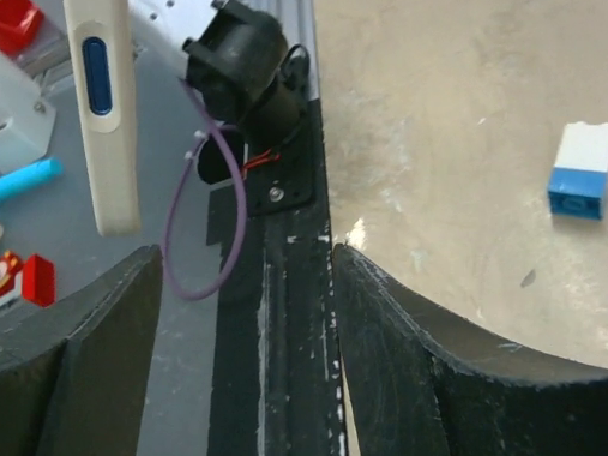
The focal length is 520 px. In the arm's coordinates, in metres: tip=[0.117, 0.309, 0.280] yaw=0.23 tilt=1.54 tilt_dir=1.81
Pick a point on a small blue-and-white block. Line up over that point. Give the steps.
Small blue-and-white block: at (579, 180)
Going straight down, the gripper lands: below the image
Offset right in the image ≈ 0.135 m
Offset up in the image ≈ 0.153 m
Image right, in the arm's axes = (cos(yaw), sin(yaw)) = (cos(0.23), sin(0.23)) = (0.974, 0.228)
Image up, in the arm's axes = (-sin(yaw), cos(yaw)) = (-0.228, 0.974)
Move = offset right × image right + offset up × image up = 0.135 × (0.974, 0.228) + 0.153 × (-0.228, 0.974) = (0.097, 0.180) m
Goal = tip + move = (0.117, 0.309) + (0.097, 0.180) = (0.214, 0.489) m
Distance to move = √(0.097² + 0.180²) = 0.204 m
Lined up before the move (within 0.02 m)? 0.204 ≥ 0.02, so no
